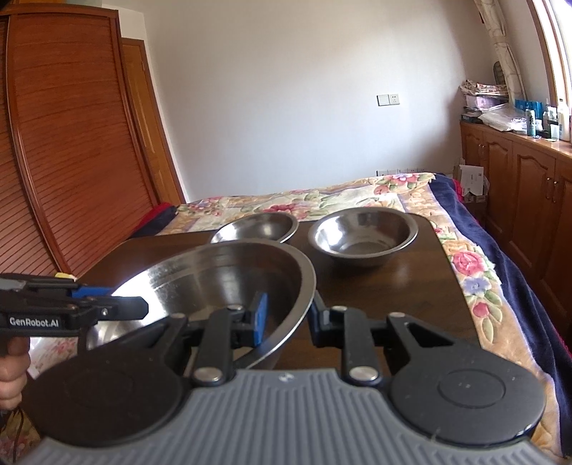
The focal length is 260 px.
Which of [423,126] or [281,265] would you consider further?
[423,126]

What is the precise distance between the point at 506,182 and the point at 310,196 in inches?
46.70

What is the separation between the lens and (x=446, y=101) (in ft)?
5.187

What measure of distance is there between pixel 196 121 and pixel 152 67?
78.4 centimetres

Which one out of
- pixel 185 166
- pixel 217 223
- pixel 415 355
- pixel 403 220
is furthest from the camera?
pixel 185 166

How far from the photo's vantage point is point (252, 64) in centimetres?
177.7

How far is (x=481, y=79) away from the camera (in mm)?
1389

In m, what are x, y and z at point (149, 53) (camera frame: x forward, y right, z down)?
(1.828, -1.340, -1.763)

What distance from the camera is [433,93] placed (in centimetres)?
158.5

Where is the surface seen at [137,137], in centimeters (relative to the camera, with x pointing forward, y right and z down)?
(121.6, -83.8, -55.2)

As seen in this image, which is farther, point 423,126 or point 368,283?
point 423,126

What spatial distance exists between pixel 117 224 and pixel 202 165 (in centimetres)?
132.4

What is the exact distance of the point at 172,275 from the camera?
0.204 meters

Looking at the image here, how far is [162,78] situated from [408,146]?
2.242 m

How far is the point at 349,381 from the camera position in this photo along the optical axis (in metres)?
0.055

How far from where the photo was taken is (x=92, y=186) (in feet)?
3.153

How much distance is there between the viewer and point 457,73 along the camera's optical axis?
1.442 metres

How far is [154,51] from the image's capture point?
181.2cm

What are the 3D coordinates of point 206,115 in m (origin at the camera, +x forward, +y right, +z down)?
(2.053, -0.714, -1.059)

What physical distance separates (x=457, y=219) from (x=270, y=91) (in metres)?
1.674

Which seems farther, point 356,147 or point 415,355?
point 356,147

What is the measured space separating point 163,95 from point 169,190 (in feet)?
3.012

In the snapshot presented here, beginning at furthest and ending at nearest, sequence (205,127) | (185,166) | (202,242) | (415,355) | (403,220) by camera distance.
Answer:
(185,166) → (205,127) → (202,242) → (403,220) → (415,355)
